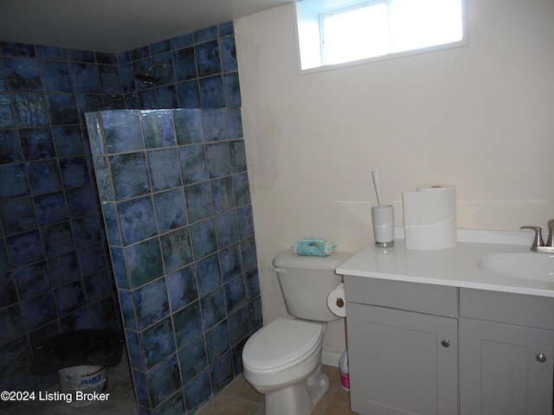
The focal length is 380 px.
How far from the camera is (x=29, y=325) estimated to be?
2244 millimetres

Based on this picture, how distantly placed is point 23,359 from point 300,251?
5.64 feet

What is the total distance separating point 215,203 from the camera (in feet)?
6.97

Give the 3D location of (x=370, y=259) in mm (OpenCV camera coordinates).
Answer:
(423, 236, 1729)

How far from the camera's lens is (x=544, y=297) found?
128cm

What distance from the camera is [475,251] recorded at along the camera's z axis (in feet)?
5.57

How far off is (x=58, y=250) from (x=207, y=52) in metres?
1.52

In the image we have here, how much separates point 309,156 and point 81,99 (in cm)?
155

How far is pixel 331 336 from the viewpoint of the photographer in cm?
229

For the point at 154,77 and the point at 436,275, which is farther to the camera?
the point at 154,77

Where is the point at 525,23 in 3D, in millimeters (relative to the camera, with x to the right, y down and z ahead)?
(1012, -748, 1561)

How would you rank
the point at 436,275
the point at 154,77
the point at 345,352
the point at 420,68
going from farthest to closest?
the point at 154,77 > the point at 345,352 > the point at 420,68 > the point at 436,275

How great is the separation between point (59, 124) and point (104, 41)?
579 millimetres

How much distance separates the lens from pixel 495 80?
165 cm

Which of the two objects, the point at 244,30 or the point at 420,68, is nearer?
the point at 420,68

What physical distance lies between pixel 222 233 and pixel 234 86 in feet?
2.85

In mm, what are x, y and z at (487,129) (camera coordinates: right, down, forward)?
(935, -348, 1702)

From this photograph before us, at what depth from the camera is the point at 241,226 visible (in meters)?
2.33

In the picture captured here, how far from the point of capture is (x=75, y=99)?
2457 mm

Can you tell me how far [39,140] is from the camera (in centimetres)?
227

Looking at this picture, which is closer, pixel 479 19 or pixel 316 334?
pixel 479 19

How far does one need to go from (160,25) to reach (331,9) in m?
0.95

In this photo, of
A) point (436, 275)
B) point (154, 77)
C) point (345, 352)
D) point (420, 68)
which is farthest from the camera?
point (154, 77)
